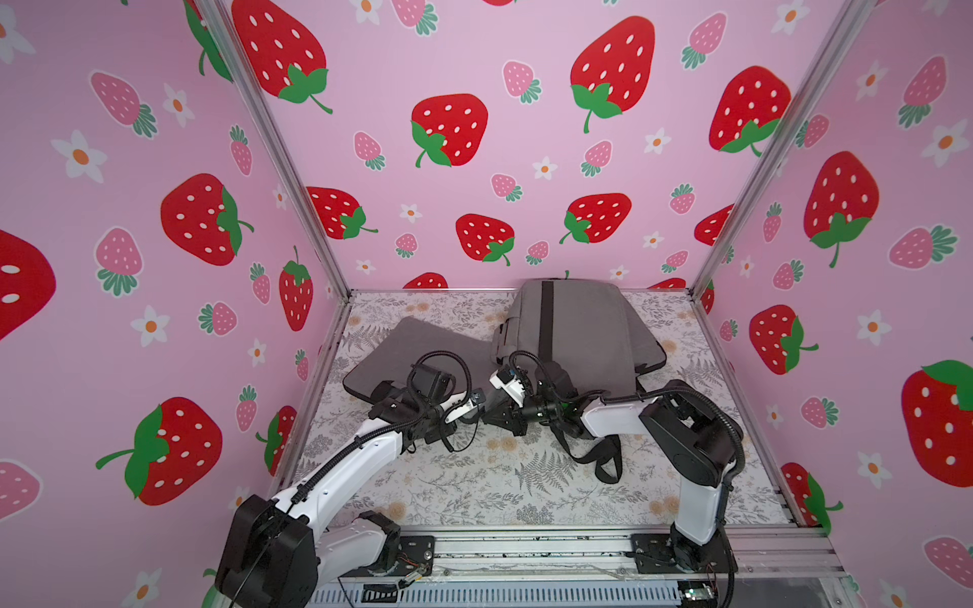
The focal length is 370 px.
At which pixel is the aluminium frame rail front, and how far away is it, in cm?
(590, 566), 74.4 cm
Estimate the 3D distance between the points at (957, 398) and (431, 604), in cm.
93.2
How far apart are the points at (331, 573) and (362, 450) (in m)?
0.18
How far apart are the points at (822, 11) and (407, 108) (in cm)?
86.2
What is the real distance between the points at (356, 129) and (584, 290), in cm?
73.1
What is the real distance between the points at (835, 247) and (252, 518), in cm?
108.0
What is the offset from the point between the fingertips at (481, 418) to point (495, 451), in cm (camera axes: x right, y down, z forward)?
3.2, 9.1, 4.0
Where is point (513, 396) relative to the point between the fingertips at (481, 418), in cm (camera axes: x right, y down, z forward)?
7.2, -6.0, -5.5
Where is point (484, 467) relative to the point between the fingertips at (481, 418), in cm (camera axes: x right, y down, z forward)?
0.7, 12.0, 1.9
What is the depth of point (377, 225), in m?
1.09
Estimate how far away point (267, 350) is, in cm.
86.6
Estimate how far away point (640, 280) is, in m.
1.25
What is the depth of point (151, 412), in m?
0.59
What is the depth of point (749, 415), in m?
1.01
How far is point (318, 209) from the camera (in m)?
1.03
